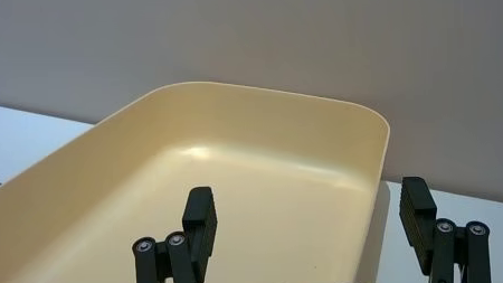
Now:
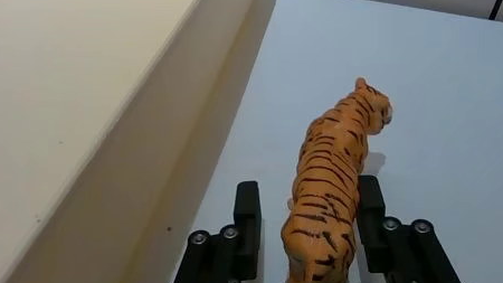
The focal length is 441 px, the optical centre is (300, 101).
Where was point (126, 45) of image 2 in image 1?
[287, 231]
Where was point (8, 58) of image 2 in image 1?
hidden
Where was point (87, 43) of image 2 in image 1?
[260, 228]
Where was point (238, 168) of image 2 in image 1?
out of view
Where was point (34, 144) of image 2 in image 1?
out of view
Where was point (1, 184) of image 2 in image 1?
out of view
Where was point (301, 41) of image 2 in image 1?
hidden
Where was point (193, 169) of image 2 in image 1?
out of view
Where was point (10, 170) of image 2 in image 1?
out of view
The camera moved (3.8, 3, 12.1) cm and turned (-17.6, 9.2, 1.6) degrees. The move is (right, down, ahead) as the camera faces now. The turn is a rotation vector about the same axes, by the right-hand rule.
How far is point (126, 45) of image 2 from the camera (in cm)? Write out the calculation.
Match in image 1: (287, 231)
Lens distortion: small
With the camera's turn undone = (287, 231) rotated by (17.6, -9.2, -1.6) degrees = (218, 94)
Disparity in x = 218 - 126 = 92 px
Pixels from centre = 218 - 300 = -82 px
Depth = (focal length × move right - pixels from centre × move ahead) / disparity = (441 × 3.8 - (-82) × 12.1) / 92 = (1675.8 - (-992.2)) / 92 = 2668 / 92 = 29.0 cm
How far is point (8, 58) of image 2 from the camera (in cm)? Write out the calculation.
Match in image 1: hidden, so can't triangulate
Estimated depth ≈ 26.5 cm
